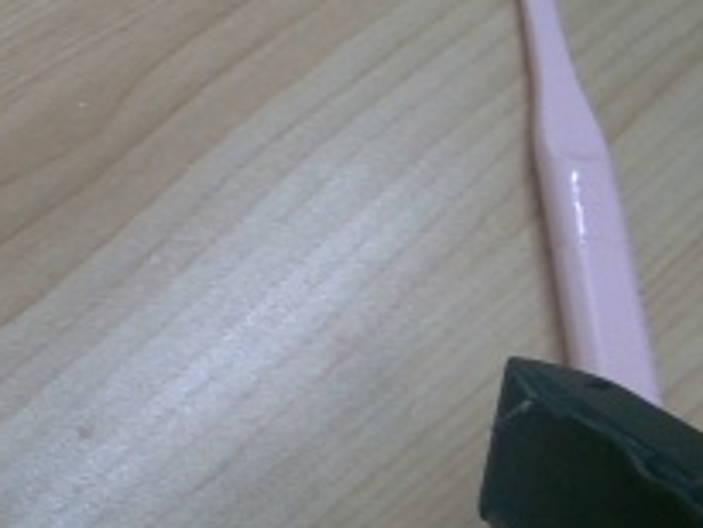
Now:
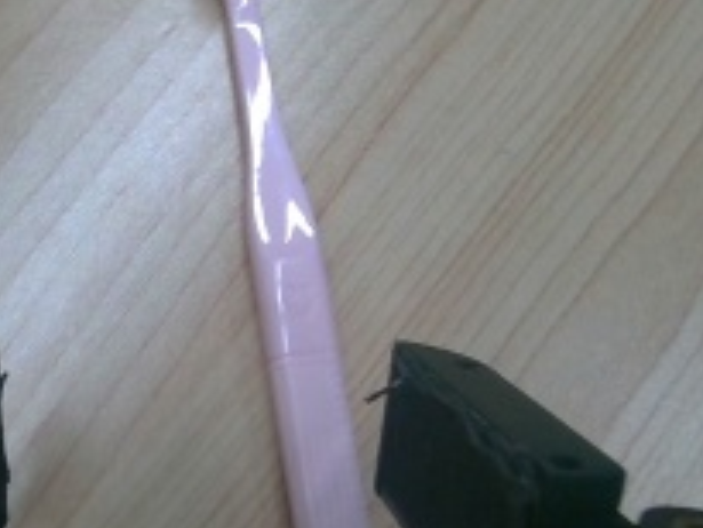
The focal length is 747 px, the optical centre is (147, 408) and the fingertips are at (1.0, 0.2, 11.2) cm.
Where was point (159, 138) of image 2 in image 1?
[452, 73]
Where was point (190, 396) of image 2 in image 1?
[468, 275]
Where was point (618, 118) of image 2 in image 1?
out of view
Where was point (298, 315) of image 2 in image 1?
[591, 206]
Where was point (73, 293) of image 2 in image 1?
[360, 176]
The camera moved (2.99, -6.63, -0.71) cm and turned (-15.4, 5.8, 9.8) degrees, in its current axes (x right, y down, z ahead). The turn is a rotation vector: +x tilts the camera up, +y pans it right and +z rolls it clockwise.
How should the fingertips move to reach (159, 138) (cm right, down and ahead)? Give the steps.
In image 1: (452, 73)
Lens distortion: small
Without the rotation = (452, 73) rotated by (15.4, -5.8, -9.8) degrees = (327, -242)
Disparity in y = -242 − 138 = -380 px
Pixels from centre = -242 − 408 = -650 px
Depth = (focal length × move down − pixels from centre × move ahead) / disparity = (747 × (-6.63) − (-650) × (-0.71)) / (-380) = (-4952.61 − 461.5) / (-380) = -5414.11 / (-380) = 14.2 cm
Right of the camera = (x − centre x) × depth / focal length = (159 − 147) × 14.2 / 747 = 0.2 cm
Down from the camera = (y − centre y) × depth / focal length = (138 − 408) × 14.2 / 747 = -5.1 cm
From the fingertips = (right, down, depth) − fingertips = (0.2, -5.1, 14.2) − (1.0, 0.2, 11.2) = (-0.8, -5.3, 3.0) cm
Is that point where the fingertips would close? no
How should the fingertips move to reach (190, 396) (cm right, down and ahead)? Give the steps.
In image 1: (468, 275)
Lens distortion: small
Without the rotation = (468, 275) rotated by (15.4, -5.8, -9.8) degrees = (362, 10)
Disparity in y = 10 − 396 = -386 px
Pixels from centre = 10 − 408 = -398 px
Depth = (focal length × move down − pixels from centre × move ahead) / disparity = (747 × (-6.63) − (-398) × (-0.71)) / (-386) = (-4952.61 − 282.58) / (-386) = -5235.19 / (-386) = 13.6 cm
Right of the camera = (x − centre x) × depth / focal length = (190 − 147) × 13.6 / 747 = 0.8 cm
Down from the camera = (y − centre y) × depth / focal length = (396 − 408) × 13.6 / 747 = -0.2 cm
From the fingertips = (right, down, depth) − fingertips = (0.8, -0.2, 13.6) − (1.0, 0.2, 11.2) = (-0.2, -0.4, 2.4) cm
Is that point where the fingertips would close? no
